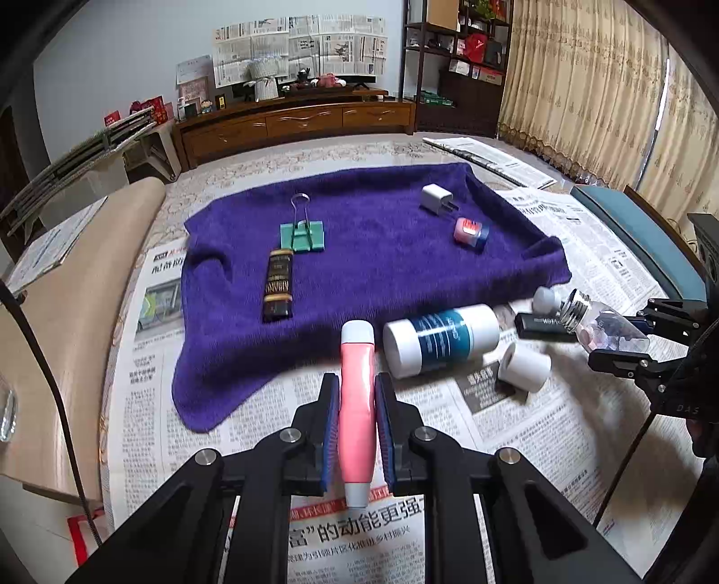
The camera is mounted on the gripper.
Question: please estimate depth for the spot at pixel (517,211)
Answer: around 26.5 centimetres

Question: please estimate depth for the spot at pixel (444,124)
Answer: around 196.9 centimetres

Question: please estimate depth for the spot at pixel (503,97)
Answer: around 180.9 centimetres

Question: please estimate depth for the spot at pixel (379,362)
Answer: around 18.7 centimetres

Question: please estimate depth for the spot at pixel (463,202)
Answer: around 32.0 centimetres

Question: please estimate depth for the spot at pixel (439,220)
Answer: around 29.2 centimetres

